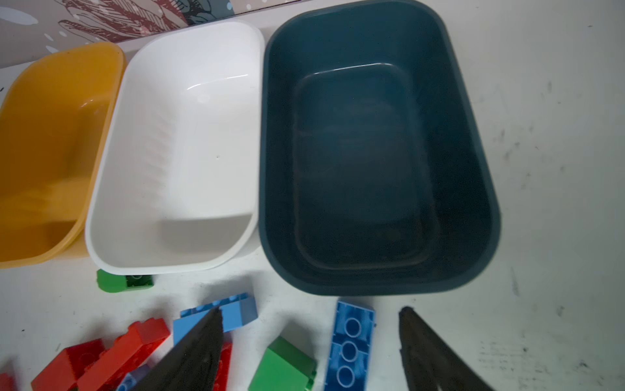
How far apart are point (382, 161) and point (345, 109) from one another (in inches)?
2.83

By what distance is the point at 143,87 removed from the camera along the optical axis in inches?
9.71

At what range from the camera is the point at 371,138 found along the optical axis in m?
0.234

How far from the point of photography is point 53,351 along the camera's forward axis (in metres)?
0.235

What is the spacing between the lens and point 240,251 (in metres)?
0.165

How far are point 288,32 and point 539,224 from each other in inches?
11.47

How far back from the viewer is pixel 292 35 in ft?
0.767

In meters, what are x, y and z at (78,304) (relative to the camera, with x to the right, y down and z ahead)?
(-0.262, 0.118, 0.245)

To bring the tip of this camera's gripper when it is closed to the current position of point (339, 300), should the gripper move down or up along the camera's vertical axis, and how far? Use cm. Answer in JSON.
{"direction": "down", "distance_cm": 3.6}

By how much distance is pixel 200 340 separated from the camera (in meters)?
0.074

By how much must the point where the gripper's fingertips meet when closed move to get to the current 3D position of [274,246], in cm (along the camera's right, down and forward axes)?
(-2.7, -1.1, 7.3)

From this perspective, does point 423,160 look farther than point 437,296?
Yes

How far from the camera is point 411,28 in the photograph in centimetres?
23.3

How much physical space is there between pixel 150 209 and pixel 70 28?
0.412 metres

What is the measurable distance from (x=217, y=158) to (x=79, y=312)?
219 mm

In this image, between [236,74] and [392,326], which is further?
[236,74]

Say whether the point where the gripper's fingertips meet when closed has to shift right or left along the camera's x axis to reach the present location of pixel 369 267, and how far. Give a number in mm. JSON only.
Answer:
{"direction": "right", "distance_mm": 54}

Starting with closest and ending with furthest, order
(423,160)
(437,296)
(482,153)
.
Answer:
1. (482,153)
2. (437,296)
3. (423,160)

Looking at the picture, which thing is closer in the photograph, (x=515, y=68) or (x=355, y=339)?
(x=355, y=339)

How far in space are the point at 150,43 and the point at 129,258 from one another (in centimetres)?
22.2

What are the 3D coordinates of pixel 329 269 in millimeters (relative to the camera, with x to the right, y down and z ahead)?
(16, 68, 207)

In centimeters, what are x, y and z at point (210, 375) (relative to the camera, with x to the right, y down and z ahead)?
(-3.8, 6.4, 8.2)

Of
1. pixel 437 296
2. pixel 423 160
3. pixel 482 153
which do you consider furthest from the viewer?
pixel 423 160

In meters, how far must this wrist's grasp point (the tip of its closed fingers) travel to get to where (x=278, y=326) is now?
0.134

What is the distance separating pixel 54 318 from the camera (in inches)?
9.65

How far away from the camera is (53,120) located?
0.963ft

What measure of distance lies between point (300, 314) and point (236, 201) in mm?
127
